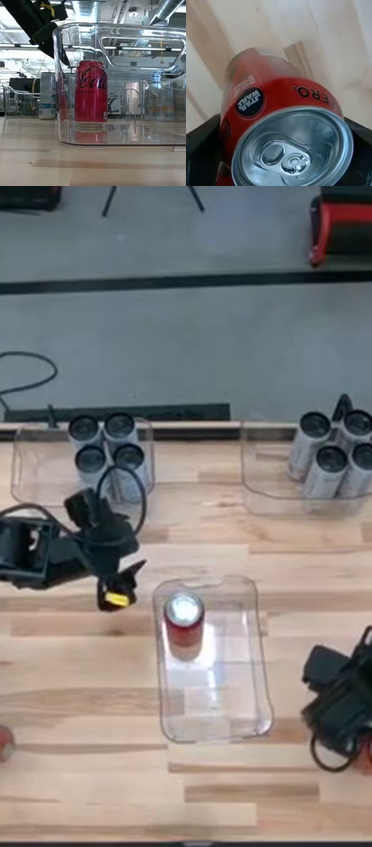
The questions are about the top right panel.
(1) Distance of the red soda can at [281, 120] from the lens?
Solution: approximately 7.1cm
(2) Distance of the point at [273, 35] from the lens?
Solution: approximately 19.1cm
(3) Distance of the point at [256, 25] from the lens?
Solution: approximately 18.5cm
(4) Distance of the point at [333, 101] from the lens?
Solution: approximately 8.0cm
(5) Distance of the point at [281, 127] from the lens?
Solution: approximately 7.2cm
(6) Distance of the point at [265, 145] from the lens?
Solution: approximately 7.3cm
